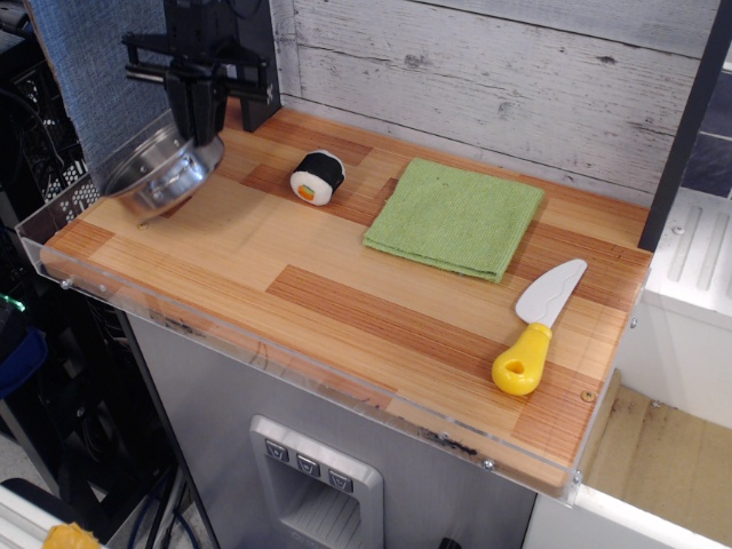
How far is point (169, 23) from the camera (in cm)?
44.0
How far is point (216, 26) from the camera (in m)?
0.453
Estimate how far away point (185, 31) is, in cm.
44.1
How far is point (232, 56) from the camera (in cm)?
45.6
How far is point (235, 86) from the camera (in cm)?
46.6
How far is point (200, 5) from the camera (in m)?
0.428
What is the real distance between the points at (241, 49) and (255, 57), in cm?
1.5
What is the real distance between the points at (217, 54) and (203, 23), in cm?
2.5
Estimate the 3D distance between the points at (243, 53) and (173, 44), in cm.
4.5
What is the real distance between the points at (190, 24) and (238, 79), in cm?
4.8
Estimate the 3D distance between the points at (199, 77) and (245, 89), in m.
0.033
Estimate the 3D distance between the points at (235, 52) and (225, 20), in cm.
2.5
